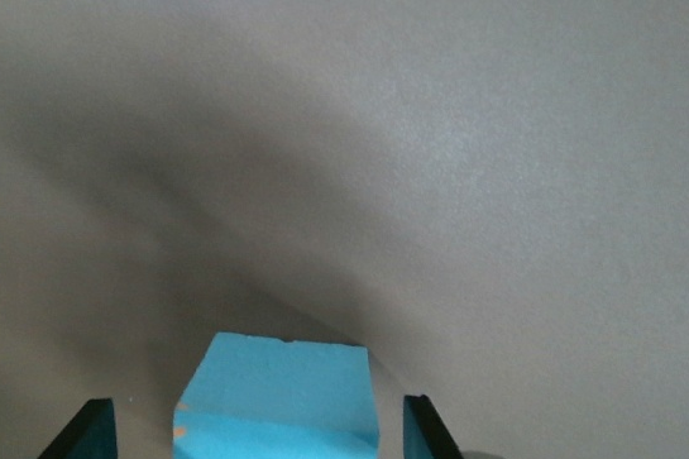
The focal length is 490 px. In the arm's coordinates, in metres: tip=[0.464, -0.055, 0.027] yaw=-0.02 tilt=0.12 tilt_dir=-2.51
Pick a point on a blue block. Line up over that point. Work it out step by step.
Blue block: pixel (277, 430)
Going straight down, the gripper lands at: (260, 402)
Error right in the picture ≈ 0.009 m
Error up in the picture ≈ 0.007 m (measured parallel to the ground, though from here the point appears below the landing spot)
Picture right, in the arm's axes = (cos(yaw), sin(yaw)) = (cos(-0.02), sin(-0.02)) = (1.000, -0.020)
Picture up, in the arm's axes = (-sin(yaw), cos(yaw)) = (0.020, 1.000)
Move = error right × picture right + error up × picture up = 0.009 × (1.000, -0.020) + 0.007 × (0.020, 1.000) = (0.009, 0.007) m
Goal = tip + move = (0.464, -0.055) + (0.009, 0.007) = (0.473, -0.048) m
Distance to move = √(0.009² + 0.007²) = 0.011 m
Lined up before the move (within 0.02 m)? 0.011 < 0.02, so yes
